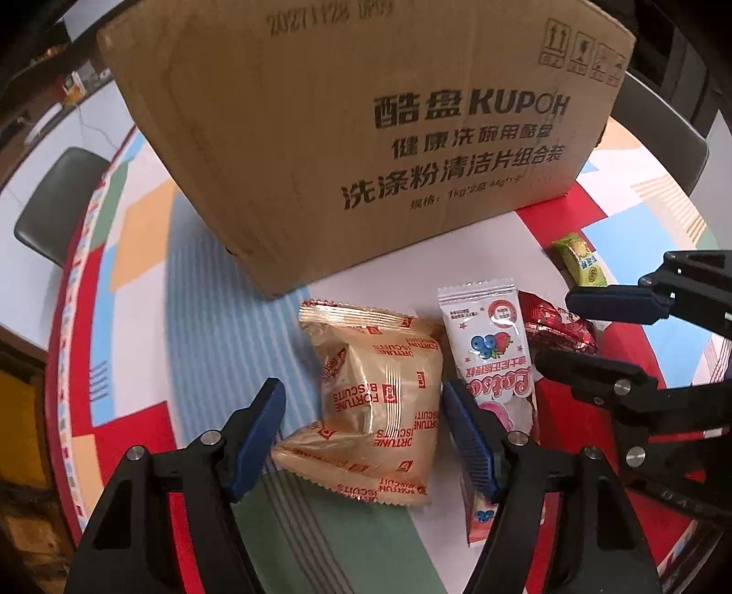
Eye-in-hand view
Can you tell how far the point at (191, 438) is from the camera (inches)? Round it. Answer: Approximately 5 in.
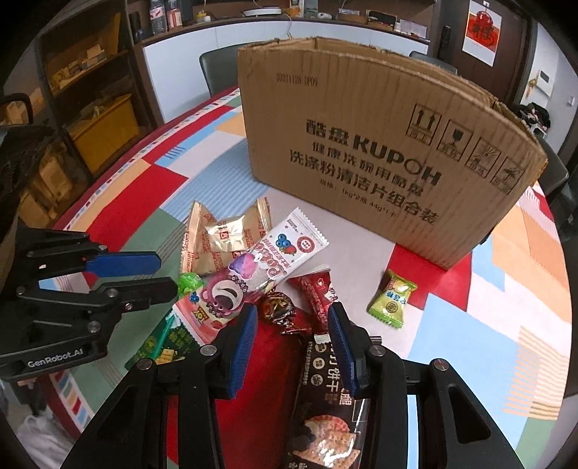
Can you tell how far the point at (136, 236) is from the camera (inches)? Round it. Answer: Approximately 8 in.
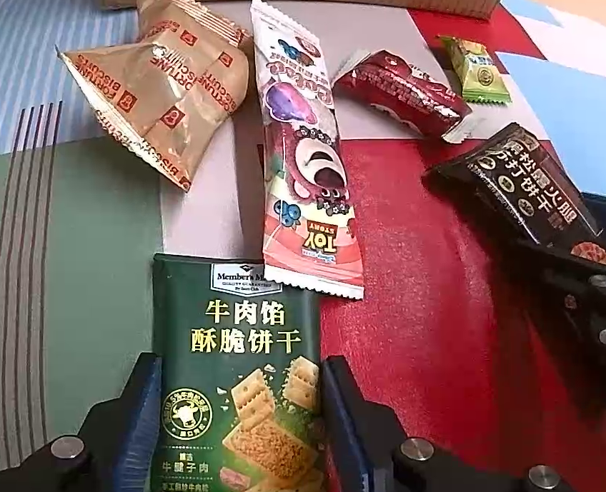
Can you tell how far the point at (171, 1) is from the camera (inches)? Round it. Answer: Approximately 6 in.
